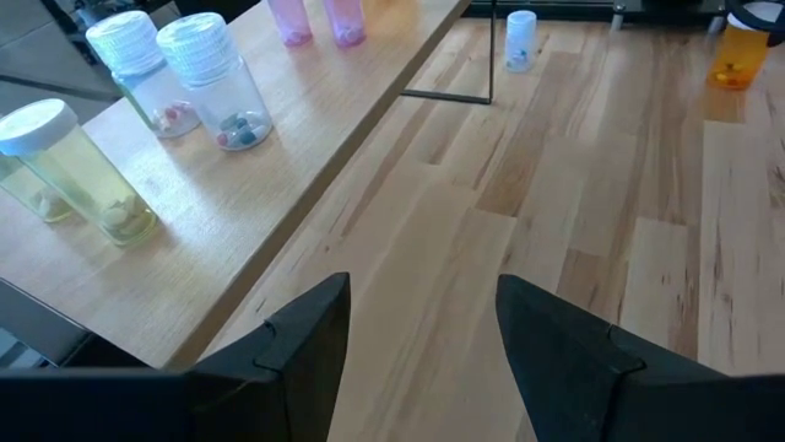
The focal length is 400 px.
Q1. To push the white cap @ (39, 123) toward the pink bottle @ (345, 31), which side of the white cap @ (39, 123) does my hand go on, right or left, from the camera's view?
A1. left

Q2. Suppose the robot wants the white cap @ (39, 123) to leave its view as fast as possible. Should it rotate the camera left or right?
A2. right

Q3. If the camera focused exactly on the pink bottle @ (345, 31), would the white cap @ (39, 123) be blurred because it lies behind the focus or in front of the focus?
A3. in front of the focus

